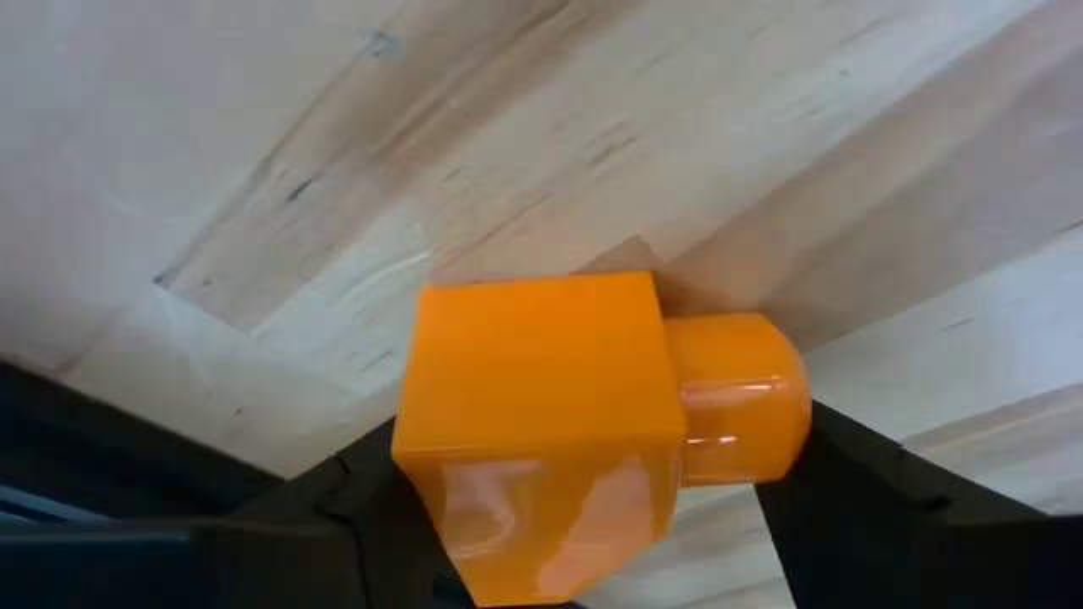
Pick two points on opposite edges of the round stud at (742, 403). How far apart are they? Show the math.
Physical size ~ 2.6 cm
Edges: (733, 314), (750, 482)
Apparent size = sqrt((750 - 733)**2 + (482 - 314)**2) = 169 px
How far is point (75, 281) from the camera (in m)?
0.091
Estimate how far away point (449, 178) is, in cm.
7.7
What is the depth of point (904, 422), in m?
0.118
